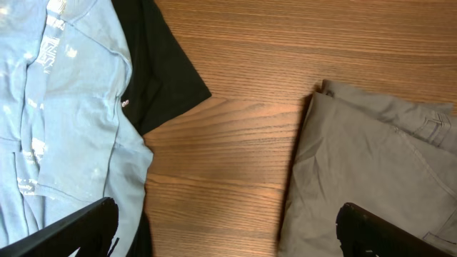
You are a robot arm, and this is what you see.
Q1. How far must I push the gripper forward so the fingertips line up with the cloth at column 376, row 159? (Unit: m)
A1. 0.204 metres.

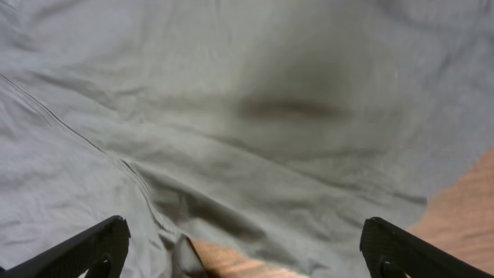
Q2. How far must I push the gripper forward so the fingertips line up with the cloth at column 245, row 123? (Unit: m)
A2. 0.143 metres.

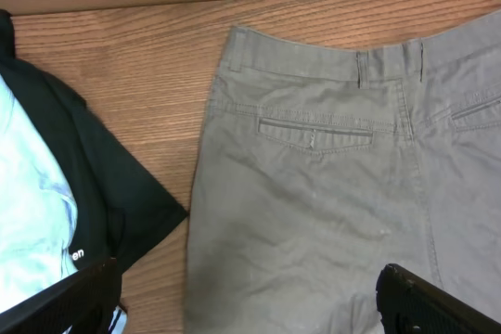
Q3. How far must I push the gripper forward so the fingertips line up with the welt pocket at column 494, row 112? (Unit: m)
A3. 0.292 metres.

